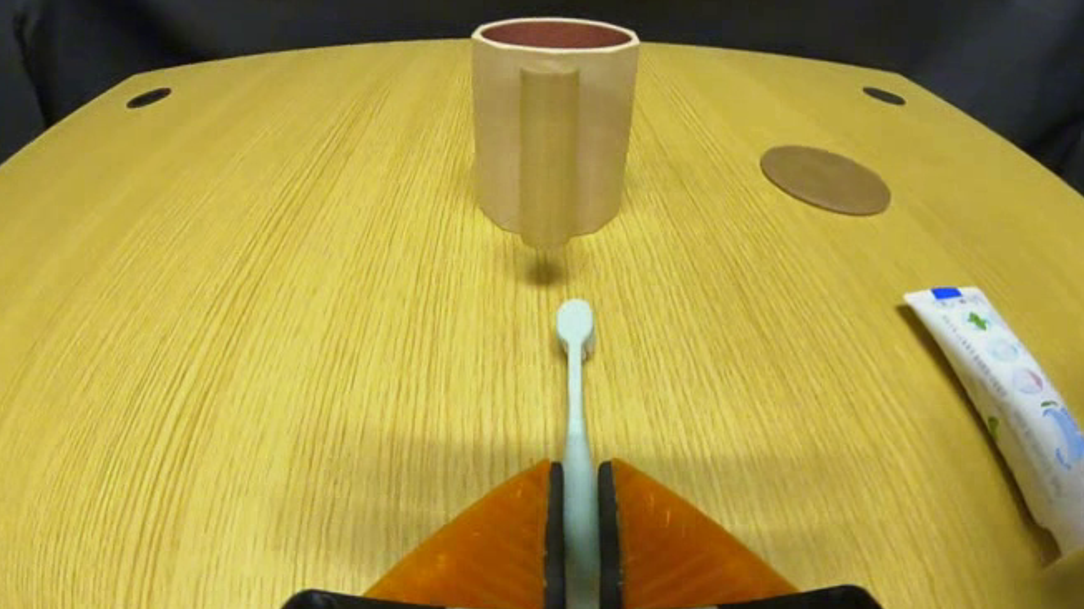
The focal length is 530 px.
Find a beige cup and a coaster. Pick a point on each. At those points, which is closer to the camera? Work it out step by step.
Beige cup: at (556, 65), depth: about 18.5 cm
Coaster: at (822, 176), depth: about 32.6 cm
Comparison: 18.5 < 32.6
Closer: beige cup
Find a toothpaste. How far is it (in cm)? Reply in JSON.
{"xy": [998, 367], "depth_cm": 17.3}
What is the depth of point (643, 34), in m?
0.590
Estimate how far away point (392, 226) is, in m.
0.257
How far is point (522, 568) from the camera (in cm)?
9.0
